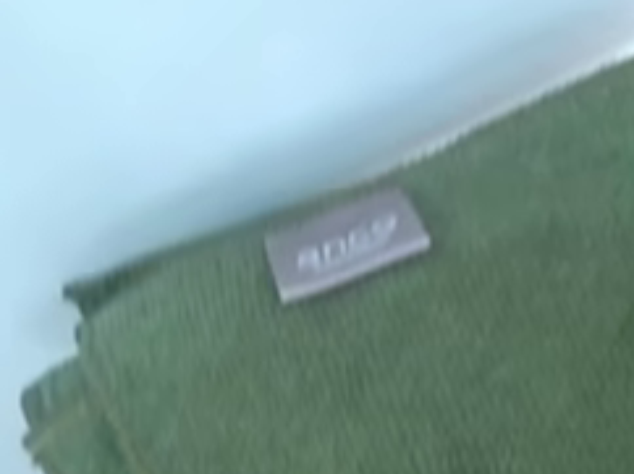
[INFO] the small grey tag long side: 33mm
